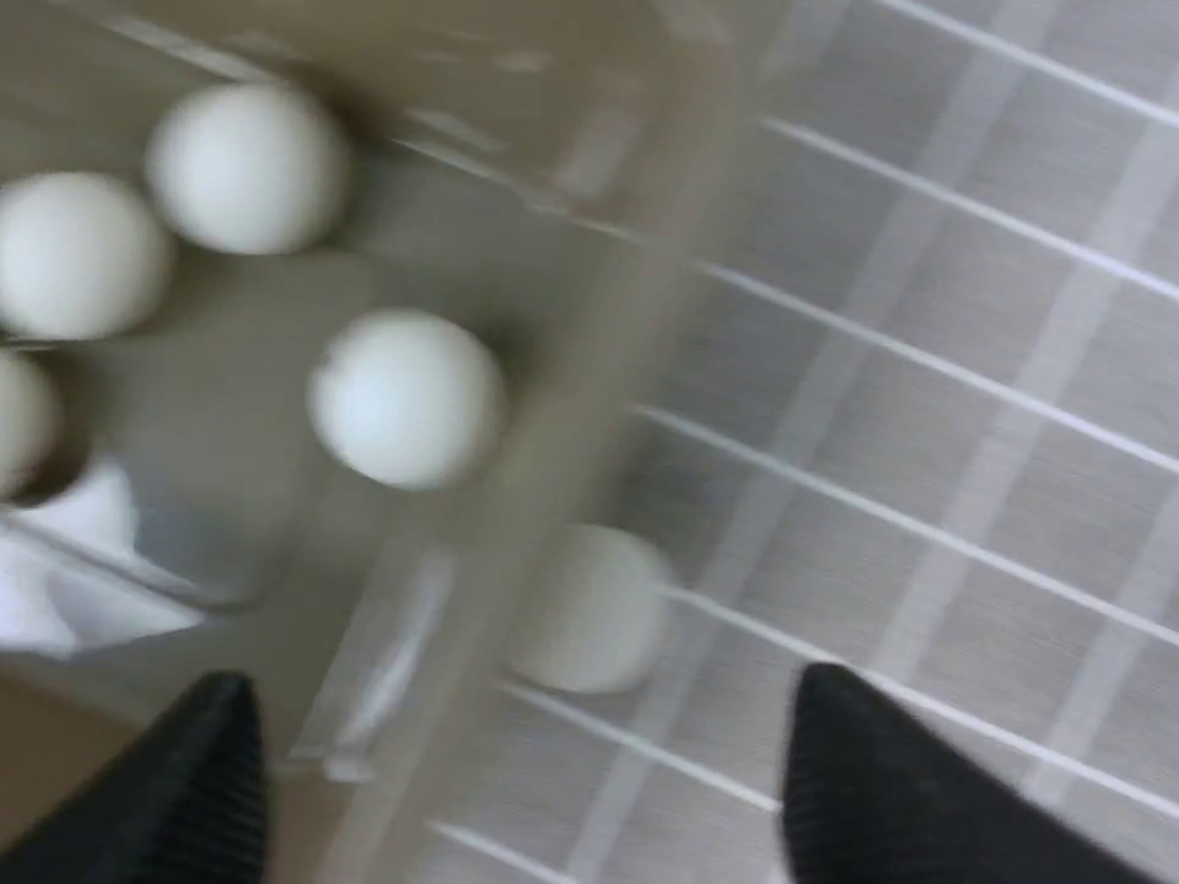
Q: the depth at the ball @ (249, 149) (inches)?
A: It's roughly 10.1 in from the lens.
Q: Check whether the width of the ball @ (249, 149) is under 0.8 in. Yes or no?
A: No
